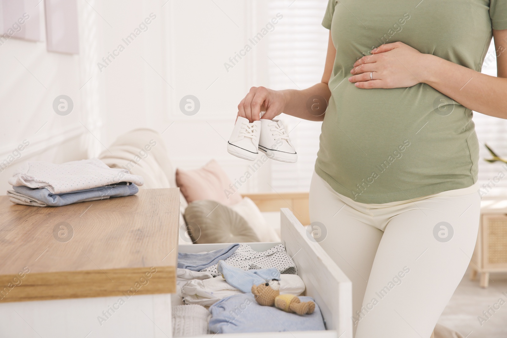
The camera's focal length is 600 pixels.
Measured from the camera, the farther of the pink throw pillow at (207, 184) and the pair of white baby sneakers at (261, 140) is the pink throw pillow.
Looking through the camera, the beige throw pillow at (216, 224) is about seven feet away.
